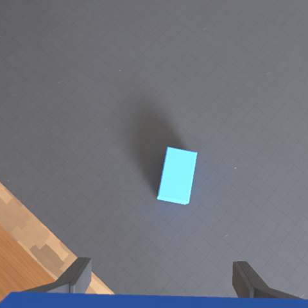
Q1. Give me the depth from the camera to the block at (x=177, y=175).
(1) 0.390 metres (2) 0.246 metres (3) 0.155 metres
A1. (1) 0.390 metres

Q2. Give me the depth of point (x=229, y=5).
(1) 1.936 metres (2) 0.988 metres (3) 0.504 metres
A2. (3) 0.504 metres

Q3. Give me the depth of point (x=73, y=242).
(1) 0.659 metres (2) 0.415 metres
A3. (2) 0.415 metres

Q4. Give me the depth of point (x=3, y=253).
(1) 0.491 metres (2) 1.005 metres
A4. (2) 1.005 metres

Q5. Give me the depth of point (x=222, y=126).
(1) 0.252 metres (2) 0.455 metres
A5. (2) 0.455 metres

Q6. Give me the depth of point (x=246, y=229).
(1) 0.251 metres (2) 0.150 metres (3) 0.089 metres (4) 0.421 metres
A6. (4) 0.421 metres

